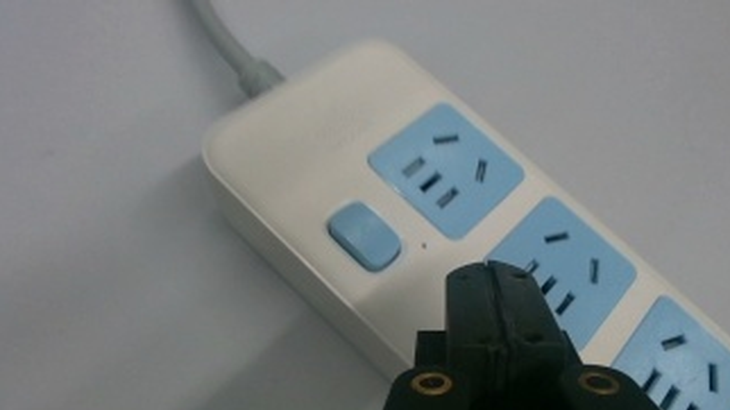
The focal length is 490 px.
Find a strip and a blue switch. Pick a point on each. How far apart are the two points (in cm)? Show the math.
Strip: pixel (300, 146), depth ≈ 13.0 cm
Blue switch: pixel (363, 236), depth ≈ 12.3 cm
Offset in the image plane ≈ 3.0 cm
Depth offset = 13.0 - 12.3 = 0.7 cm
Straight-line distance = sqrt(offset in the image plane^2 + depth offset^2) = sqrt(3.0^2 + 0.7^2) = 3.1 cm
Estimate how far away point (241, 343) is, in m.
0.14
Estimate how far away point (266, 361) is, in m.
0.14
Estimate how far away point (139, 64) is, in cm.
16.2
